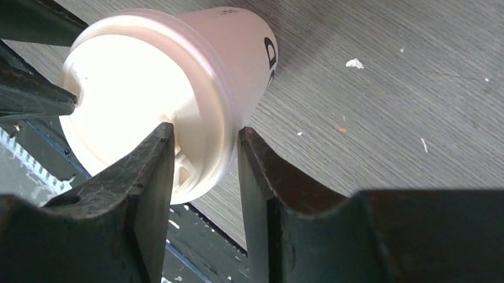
**Left or right of the gripper: the white sip lid at pixel (144, 72)? Answer in JSON.**
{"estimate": "left"}

**How far ahead, along the approach direction, is the white sip lid at pixel (144, 72) from the gripper fingers in m? Answer in JSON.**
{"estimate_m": 0.014}

